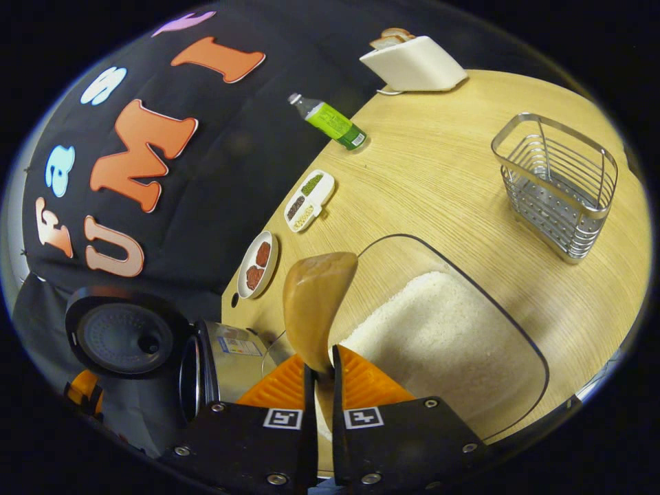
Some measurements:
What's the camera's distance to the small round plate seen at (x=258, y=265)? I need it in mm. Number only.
577

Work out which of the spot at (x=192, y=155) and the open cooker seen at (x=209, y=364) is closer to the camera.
open cooker seen at (x=209, y=364)

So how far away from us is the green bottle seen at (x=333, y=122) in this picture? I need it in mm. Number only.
378

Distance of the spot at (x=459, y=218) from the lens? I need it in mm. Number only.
218

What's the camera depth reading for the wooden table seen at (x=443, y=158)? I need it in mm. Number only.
267

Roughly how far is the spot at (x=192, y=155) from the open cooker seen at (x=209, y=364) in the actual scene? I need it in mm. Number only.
625

